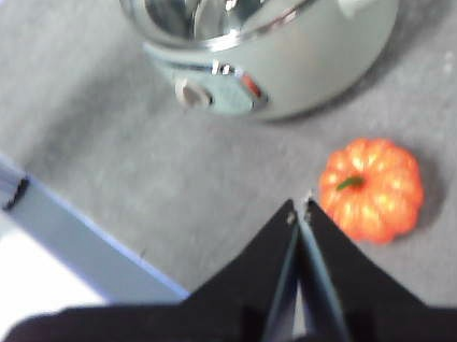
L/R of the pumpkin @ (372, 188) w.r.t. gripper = right
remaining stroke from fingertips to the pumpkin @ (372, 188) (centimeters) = 20.2
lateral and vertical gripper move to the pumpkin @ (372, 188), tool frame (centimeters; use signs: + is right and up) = (5.5, -10.8)
